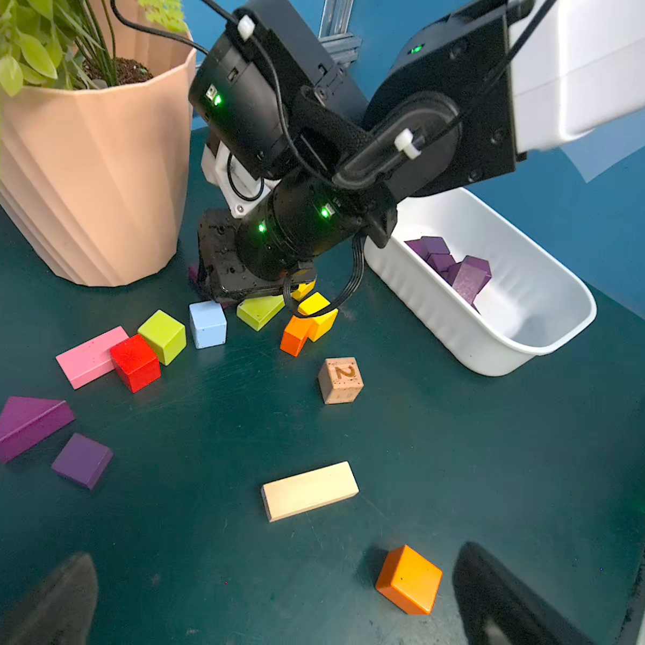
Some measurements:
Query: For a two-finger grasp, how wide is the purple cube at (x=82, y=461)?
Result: 3.4 centimetres
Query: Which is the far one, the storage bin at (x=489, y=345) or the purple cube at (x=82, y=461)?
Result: The storage bin
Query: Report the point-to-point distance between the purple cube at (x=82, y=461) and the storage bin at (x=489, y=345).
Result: 36.9 centimetres
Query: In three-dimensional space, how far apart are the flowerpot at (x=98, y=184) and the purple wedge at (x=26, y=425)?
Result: 17.4 centimetres
